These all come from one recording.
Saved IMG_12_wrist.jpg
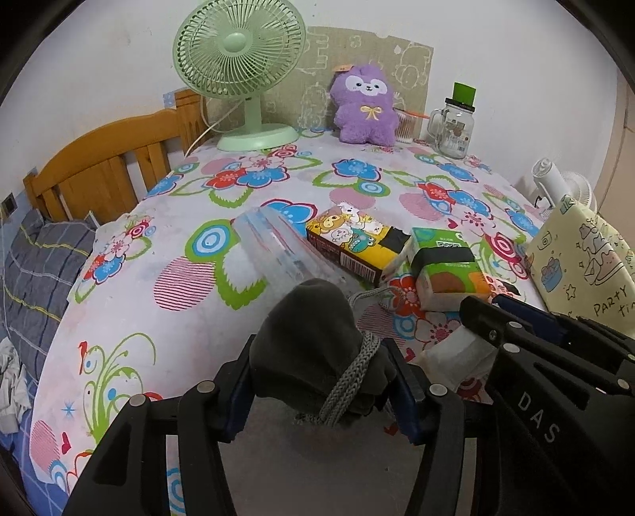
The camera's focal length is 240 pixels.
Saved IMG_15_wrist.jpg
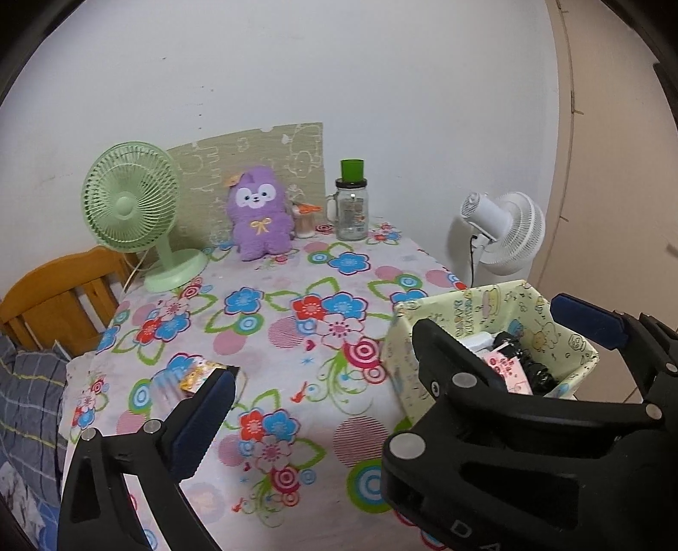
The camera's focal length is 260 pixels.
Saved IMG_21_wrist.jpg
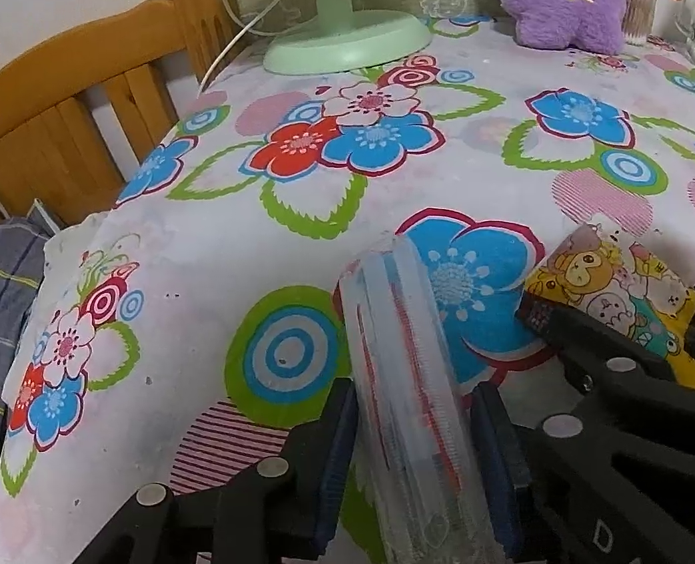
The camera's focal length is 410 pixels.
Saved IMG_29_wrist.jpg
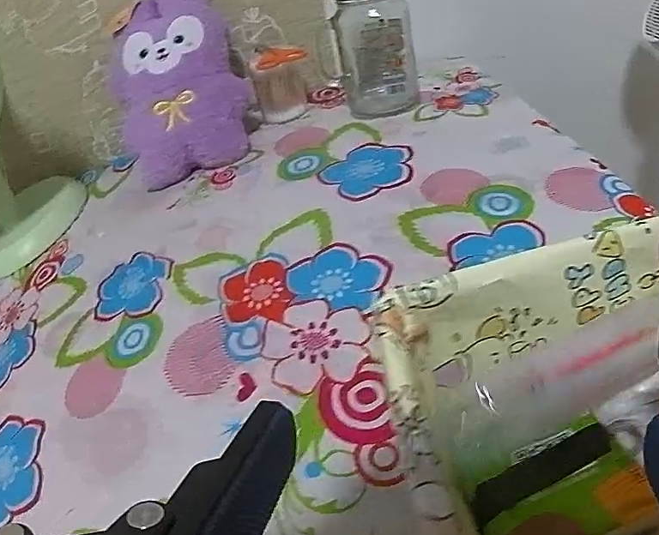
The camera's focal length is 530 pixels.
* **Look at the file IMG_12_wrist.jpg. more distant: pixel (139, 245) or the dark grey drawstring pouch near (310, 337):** pixel (139, 245)
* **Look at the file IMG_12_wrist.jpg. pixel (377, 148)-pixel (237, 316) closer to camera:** pixel (237, 316)
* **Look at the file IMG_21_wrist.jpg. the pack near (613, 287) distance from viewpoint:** 4.3 inches
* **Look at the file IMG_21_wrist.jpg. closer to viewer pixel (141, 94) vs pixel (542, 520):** pixel (542, 520)
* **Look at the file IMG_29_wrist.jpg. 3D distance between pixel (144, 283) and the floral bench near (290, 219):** 5.1 inches
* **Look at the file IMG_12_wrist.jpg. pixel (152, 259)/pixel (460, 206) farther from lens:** pixel (460, 206)
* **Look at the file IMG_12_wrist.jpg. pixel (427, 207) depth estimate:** 10.7 inches
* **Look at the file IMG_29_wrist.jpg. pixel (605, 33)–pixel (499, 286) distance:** 26.6 inches
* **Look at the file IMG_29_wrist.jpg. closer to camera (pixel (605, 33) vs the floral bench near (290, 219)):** the floral bench near (290, 219)
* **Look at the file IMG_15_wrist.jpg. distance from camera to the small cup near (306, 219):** 24.6 inches
